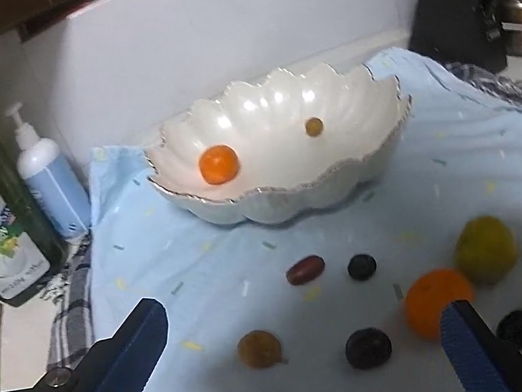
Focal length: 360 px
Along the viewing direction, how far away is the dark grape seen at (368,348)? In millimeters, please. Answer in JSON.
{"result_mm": 205}

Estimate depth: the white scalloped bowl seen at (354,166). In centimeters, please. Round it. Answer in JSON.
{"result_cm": 28}

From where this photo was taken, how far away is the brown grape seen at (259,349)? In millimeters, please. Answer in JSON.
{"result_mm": 221}

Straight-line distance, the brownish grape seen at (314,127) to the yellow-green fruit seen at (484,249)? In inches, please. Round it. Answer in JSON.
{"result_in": 11}

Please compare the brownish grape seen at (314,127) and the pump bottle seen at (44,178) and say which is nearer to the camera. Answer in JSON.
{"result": "pump bottle"}

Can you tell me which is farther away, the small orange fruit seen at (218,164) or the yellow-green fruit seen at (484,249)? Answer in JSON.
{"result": "small orange fruit"}

